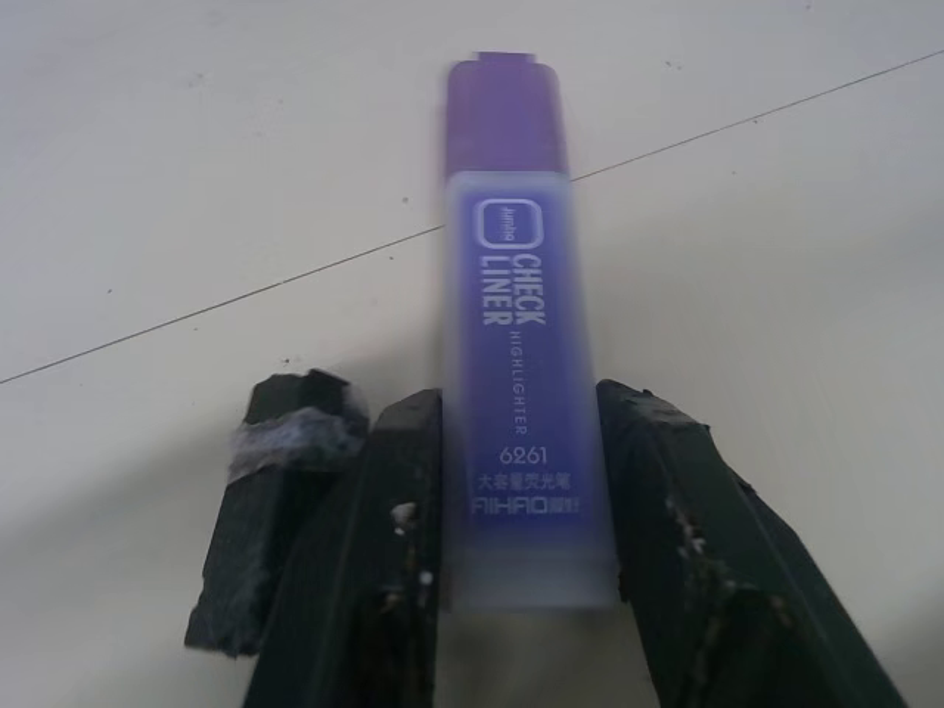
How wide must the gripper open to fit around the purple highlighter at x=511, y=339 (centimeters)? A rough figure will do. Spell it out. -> two centimetres
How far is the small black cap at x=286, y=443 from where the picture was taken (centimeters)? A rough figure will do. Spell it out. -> eight centimetres
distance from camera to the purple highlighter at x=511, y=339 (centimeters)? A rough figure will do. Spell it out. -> nine centimetres
